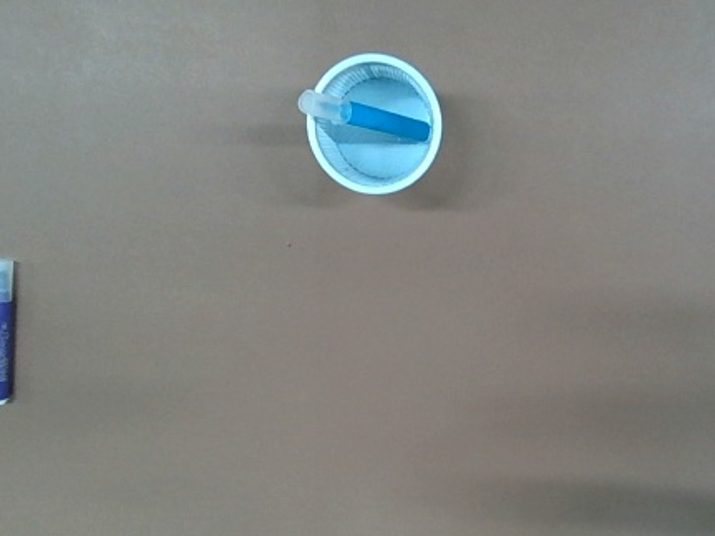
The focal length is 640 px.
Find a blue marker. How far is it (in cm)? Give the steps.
Location: (0, 311)
Opposite edges: (1, 259), (1, 404)
Size in pixels = 404 - 259 = 145 px
Actual size ≈ 12.9 cm
Distance from the camera = focal length · actual size / size in pixels = 640 · 12.9 / 145 = 56.9 cm
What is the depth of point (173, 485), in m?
0.603
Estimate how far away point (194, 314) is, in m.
0.558
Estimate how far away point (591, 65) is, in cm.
51.2
